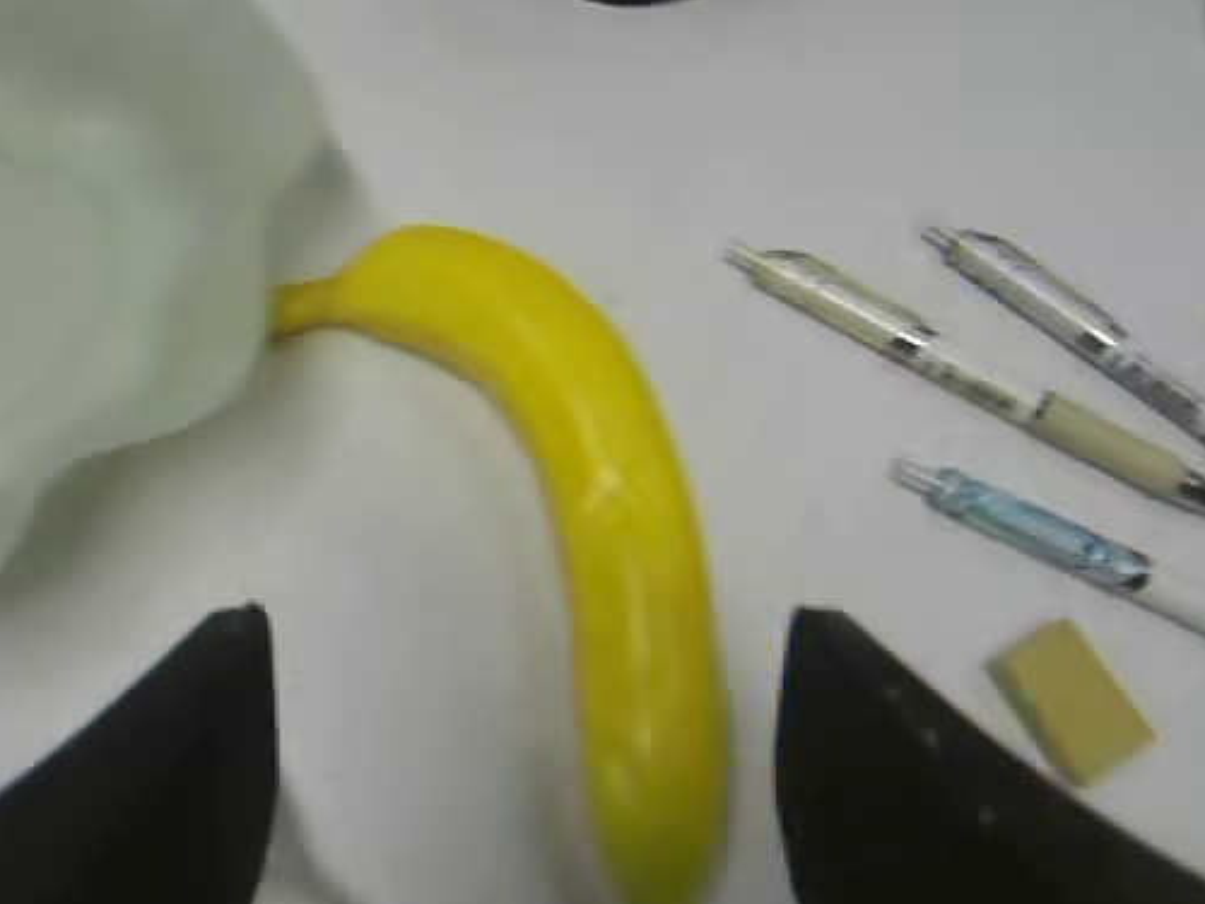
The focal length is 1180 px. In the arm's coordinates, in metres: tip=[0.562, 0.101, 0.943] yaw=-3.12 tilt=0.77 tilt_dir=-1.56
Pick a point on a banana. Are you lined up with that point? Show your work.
Banana: pixel (579, 471)
Where the gripper would land if it went straight down: (497, 797)
Offset right in the image ~ 0.018 m
Offset up in the image ~ 0.069 m
Image right, in the arm's axes = (cos(yaw), sin(yaw)) = (cos(-3.12), sin(-3.12)) = (-1.000, -0.022)
Image up, in the arm's axes = (-sin(yaw), cos(yaw)) = (0.022, -1.000)
Move = offset right * image right + offset up * image up = 0.018 * (-1.000, -0.022) + 0.069 * (0.022, -1.000) = (-0.016, -0.069) m
Goal = tip + move = (0.562, 0.101) + (-0.016, -0.069) = (0.546, 0.032) m
Distance to move = sqrt((-0.016)**2 + (-0.069)**2) = 0.071 m
Lined up (within 0.02 m)? 0.071 >= 0.02, so no
